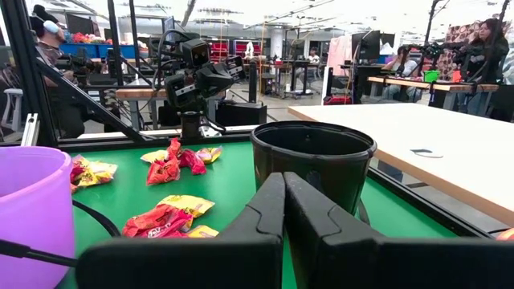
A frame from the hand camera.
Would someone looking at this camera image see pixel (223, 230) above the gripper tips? No
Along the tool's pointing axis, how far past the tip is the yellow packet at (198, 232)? 20.3 cm
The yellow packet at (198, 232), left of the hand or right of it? Left
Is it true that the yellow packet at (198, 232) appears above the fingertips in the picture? No
